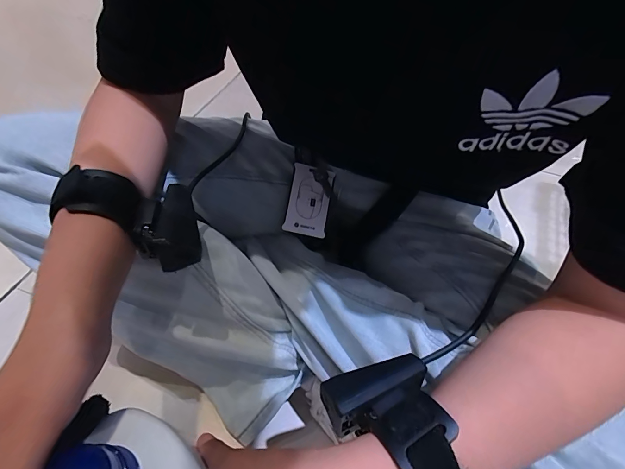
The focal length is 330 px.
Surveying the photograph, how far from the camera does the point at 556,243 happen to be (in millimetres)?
589

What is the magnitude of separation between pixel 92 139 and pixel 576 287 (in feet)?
1.112

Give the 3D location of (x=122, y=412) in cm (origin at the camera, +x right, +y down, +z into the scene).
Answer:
(-10.8, 10.2, 18.6)

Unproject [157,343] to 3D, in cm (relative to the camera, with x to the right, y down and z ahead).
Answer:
(-15.6, 11.0, 32.8)

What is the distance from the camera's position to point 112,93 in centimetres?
25.9

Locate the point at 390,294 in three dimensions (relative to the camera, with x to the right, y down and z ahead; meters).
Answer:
(0.075, 0.058, 0.314)

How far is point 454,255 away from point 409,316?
0.093 m

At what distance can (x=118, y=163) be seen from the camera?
0.235 meters

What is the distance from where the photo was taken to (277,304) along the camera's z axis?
35.1 cm

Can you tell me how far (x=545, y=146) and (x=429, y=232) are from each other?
0.565ft

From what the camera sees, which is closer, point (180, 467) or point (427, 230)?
point (180, 467)

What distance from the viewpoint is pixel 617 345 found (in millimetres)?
183

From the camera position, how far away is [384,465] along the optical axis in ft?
0.509

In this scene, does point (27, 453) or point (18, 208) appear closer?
point (27, 453)

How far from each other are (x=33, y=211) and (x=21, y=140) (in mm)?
60

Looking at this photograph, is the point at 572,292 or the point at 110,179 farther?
the point at 110,179

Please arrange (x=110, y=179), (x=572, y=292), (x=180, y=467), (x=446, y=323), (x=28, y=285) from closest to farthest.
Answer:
(x=180, y=467), (x=572, y=292), (x=110, y=179), (x=446, y=323), (x=28, y=285)

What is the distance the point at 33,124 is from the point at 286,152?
0.822 ft

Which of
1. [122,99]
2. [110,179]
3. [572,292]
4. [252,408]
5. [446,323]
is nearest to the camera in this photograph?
[572,292]

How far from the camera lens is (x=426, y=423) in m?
0.163

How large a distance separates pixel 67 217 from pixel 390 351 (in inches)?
9.72

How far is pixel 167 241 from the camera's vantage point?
0.746 ft

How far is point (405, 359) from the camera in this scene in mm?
229
